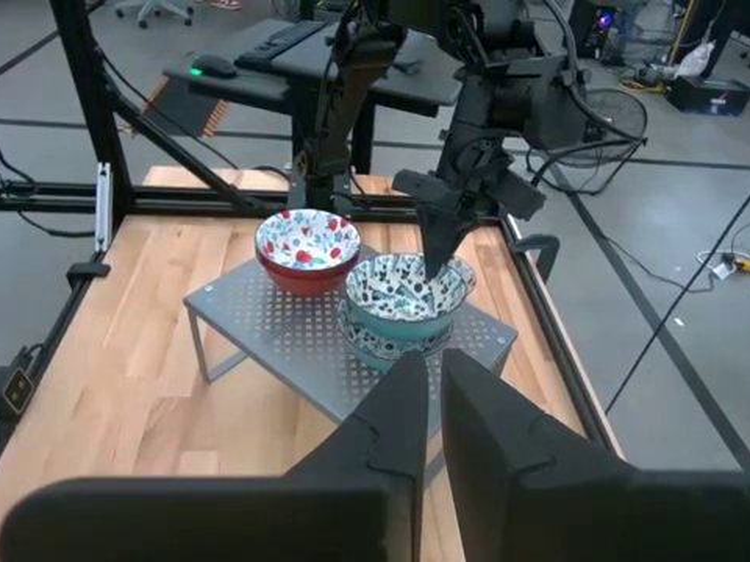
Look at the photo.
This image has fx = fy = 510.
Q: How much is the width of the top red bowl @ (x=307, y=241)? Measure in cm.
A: I'd estimate 11.8 cm.
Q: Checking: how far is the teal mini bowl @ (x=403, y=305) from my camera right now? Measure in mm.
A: It's 501 mm away.
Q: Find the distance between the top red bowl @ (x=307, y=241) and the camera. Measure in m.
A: Roughly 0.588 m.
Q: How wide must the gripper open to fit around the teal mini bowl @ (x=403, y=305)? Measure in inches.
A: Around 4.7 in across.
